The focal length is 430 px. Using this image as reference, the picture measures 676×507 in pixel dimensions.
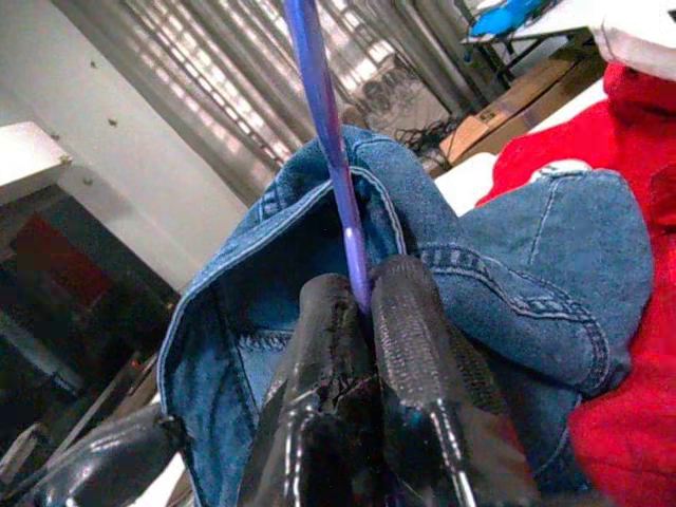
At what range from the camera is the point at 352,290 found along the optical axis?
0.09 m

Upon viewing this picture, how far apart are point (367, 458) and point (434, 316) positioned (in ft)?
0.08

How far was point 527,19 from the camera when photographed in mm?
1263

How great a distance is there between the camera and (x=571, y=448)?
0.500 feet

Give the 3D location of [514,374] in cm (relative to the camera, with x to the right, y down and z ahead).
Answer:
(6.6, 4.8, 16.1)

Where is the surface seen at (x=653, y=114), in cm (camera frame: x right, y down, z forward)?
(21.5, -9.2, 29.3)

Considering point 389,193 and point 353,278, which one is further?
point 389,193

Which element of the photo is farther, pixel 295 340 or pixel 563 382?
pixel 563 382

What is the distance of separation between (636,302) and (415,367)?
0.17m

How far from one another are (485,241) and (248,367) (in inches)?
6.00

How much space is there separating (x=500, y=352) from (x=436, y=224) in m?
0.05

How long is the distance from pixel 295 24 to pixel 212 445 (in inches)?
6.71

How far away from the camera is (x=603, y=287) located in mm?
190

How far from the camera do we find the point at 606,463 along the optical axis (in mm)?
143

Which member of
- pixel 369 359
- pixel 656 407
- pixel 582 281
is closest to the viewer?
pixel 369 359

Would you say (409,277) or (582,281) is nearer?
(409,277)

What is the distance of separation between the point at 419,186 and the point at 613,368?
102mm

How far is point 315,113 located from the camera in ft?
0.26

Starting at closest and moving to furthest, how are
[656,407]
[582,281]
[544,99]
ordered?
[656,407]
[582,281]
[544,99]

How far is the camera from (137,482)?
168 mm

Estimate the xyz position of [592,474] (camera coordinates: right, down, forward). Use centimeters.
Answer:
(8.7, 7.8, 14.6)

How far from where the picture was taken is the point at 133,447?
16.7 cm

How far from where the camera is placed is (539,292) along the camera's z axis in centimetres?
18.0
